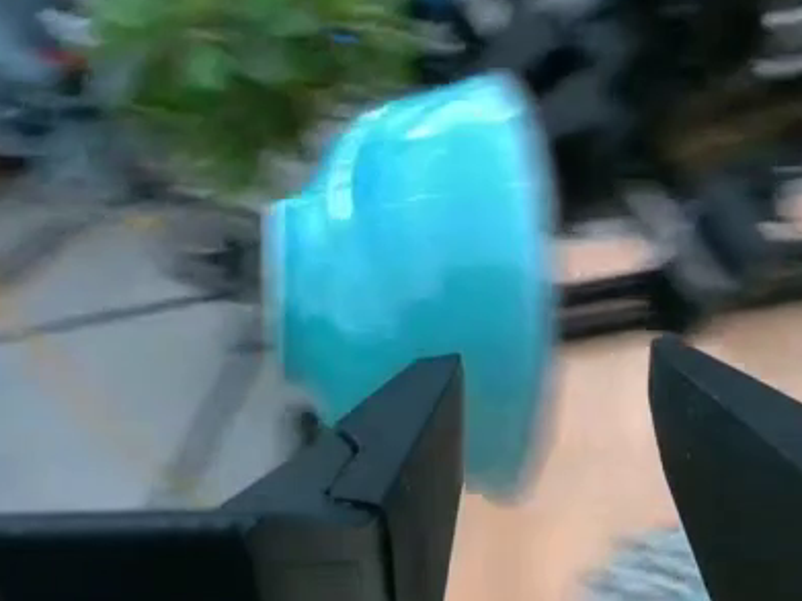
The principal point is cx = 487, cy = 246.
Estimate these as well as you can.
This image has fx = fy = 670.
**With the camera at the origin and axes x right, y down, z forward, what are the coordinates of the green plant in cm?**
[-12.5, -11.8, 38.0]

